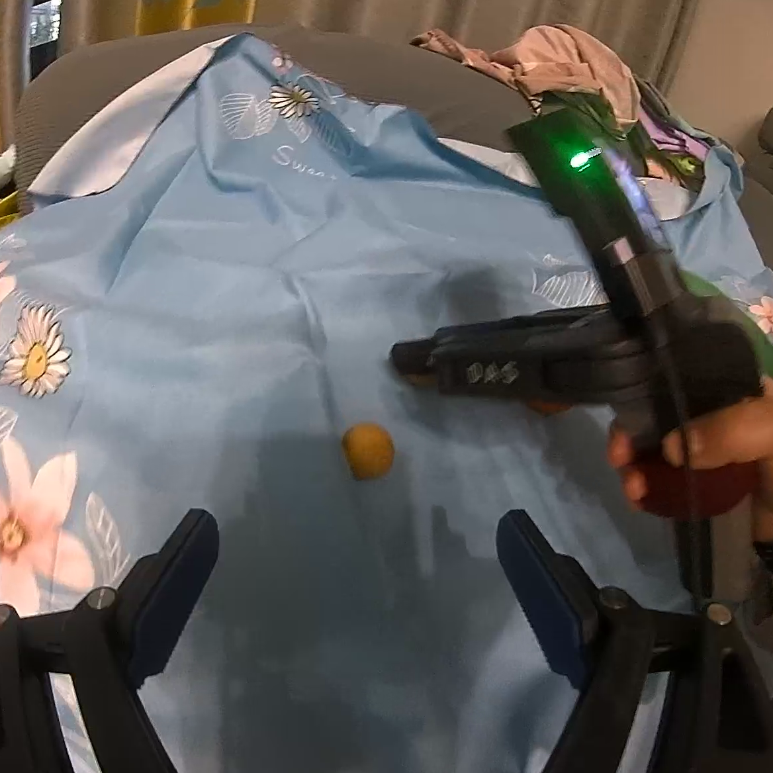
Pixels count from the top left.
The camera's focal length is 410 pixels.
Looking at the gripper camera image, is the small fruit near 367,444 narrower than 50 millimetres?
Options: Yes | No
Answer: Yes
If the robot picked up the small fruit near 367,444, would it need to carry it left or right to reach the light blue floral cloth near 165,343?
Options: right | left
Answer: left
